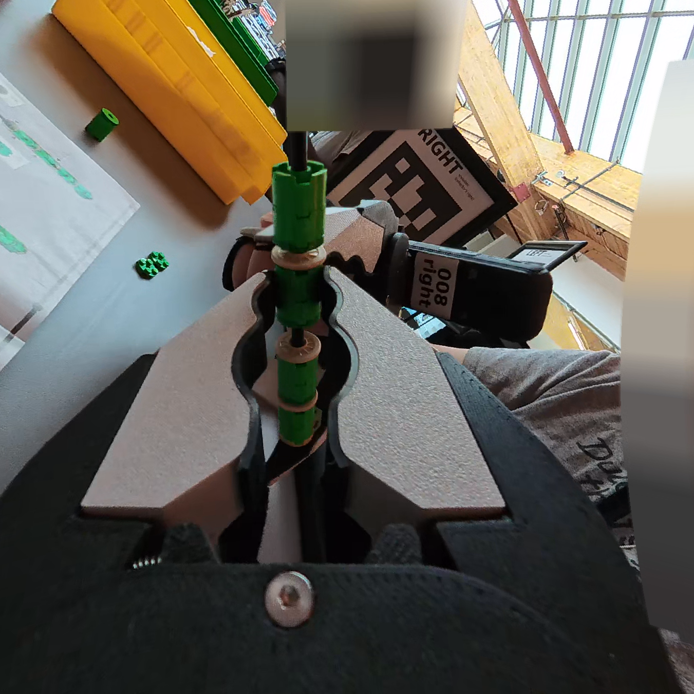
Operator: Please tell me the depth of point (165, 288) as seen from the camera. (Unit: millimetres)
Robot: 292
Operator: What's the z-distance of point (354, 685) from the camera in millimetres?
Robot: 47
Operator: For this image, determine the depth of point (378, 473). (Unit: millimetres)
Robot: 72
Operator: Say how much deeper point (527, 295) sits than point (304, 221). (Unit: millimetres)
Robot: 122
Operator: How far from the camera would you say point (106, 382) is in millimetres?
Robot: 202
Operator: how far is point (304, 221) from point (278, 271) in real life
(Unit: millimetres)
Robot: 19
